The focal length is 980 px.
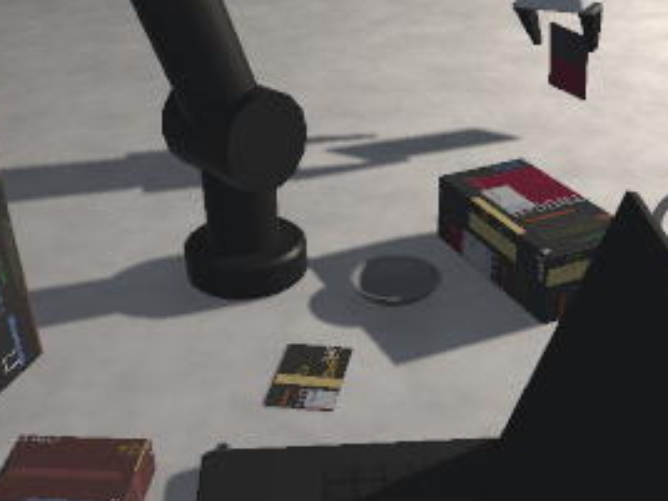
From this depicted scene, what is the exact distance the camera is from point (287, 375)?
760 millimetres

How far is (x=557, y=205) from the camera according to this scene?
0.87 meters

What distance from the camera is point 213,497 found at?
2.032 feet

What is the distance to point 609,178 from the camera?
1.07 metres

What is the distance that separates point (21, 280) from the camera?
2.508ft

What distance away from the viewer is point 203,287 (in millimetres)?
872

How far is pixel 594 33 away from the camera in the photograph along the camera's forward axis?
109.1 centimetres

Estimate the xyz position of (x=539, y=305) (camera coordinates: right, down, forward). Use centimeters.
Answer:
(17.0, 4.6, 81.0)

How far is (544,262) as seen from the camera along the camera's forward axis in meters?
0.79

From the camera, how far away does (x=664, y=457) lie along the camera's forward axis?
458 mm
